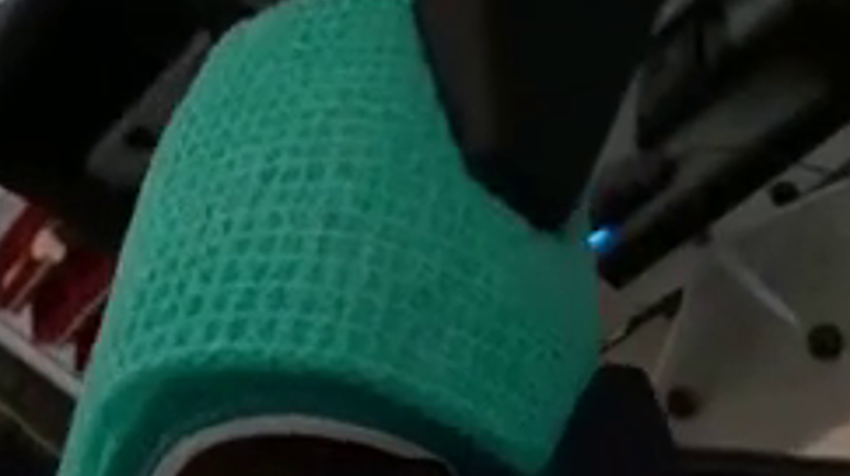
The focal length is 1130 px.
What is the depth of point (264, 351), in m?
0.087
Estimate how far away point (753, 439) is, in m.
2.123
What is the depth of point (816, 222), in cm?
244.0
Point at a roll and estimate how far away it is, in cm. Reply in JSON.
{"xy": [351, 316], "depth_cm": 8.8}
